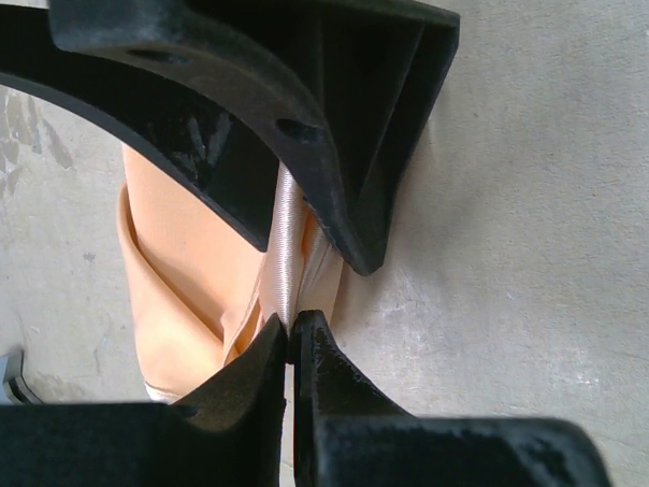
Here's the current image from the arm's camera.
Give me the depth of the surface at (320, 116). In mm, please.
88 mm.
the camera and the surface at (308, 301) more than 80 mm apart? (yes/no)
Yes.
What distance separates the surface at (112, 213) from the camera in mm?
253 mm.
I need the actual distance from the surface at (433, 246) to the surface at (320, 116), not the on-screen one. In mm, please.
99 mm.
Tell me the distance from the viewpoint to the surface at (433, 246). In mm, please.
174 mm.
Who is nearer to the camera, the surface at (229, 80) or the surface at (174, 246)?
The surface at (229, 80).
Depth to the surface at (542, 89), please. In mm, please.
146 mm.
